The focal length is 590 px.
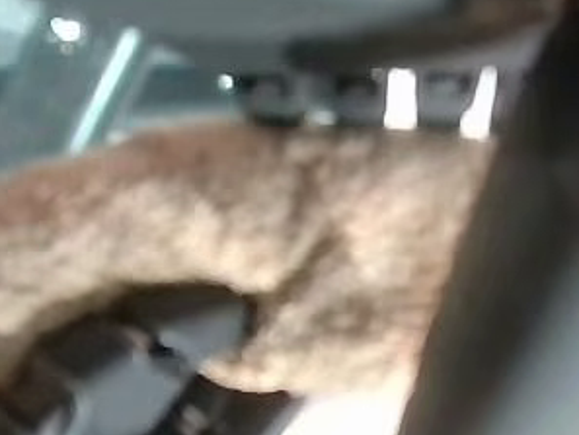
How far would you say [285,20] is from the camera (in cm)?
6.9

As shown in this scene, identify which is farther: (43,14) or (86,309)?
(43,14)

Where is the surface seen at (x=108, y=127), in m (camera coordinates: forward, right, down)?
(0.387, -0.105, -0.053)

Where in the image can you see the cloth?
(188, 250)

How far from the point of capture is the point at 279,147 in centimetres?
11.1

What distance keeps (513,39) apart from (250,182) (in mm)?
56

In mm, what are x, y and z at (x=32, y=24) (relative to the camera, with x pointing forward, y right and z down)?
(324, -121, -93)

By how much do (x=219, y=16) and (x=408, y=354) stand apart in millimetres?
76

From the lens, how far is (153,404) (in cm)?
12.2

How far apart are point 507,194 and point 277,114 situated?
0.197 ft

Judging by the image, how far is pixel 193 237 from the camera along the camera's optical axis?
112 mm

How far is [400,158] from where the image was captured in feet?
0.358

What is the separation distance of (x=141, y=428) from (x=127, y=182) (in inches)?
2.00

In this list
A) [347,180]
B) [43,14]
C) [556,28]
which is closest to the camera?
[556,28]

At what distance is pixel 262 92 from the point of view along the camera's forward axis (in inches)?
4.25

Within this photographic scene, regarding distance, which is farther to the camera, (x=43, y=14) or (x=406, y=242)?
(x=43, y=14)

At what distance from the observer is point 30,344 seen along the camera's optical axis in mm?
115

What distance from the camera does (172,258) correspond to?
0.371ft
